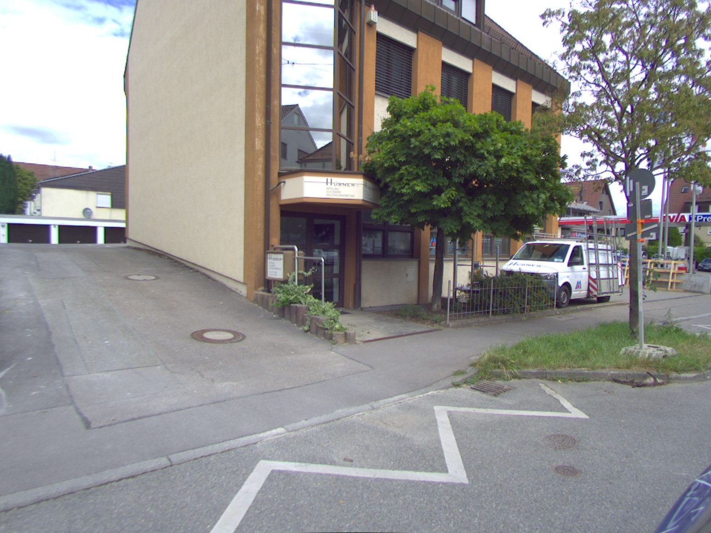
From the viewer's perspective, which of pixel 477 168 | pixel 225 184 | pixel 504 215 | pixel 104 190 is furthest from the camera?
pixel 104 190

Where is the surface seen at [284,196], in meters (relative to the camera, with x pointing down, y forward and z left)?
(-1.37, 9.00, 1.46)

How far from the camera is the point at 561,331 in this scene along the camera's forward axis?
8.51 meters

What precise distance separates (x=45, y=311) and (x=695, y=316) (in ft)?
49.7

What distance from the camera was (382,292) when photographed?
11.3 metres

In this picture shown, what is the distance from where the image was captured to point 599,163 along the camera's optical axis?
8.40 metres

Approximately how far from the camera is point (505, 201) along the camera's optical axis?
8.38m

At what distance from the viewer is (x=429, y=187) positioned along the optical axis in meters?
7.79

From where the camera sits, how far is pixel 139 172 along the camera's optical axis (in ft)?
51.3

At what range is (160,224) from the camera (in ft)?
45.2

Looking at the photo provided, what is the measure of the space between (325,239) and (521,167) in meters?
5.47

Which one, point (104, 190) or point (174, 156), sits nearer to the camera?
point (174, 156)

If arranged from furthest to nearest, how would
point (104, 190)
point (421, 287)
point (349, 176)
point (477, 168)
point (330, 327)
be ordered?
point (104, 190)
point (421, 287)
point (349, 176)
point (477, 168)
point (330, 327)

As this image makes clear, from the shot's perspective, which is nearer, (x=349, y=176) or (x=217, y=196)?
(x=349, y=176)

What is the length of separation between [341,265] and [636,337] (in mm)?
6094

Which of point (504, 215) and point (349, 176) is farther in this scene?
point (504, 215)

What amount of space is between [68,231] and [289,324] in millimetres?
31758

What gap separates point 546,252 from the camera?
561 inches

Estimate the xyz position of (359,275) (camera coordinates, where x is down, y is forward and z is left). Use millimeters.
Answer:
(214, 10531, -99)

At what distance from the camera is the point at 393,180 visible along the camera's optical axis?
323 inches

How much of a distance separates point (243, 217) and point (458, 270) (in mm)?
6784

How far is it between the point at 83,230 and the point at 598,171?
113 feet

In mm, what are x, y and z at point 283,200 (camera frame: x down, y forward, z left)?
(-1291, 9033, 1469)
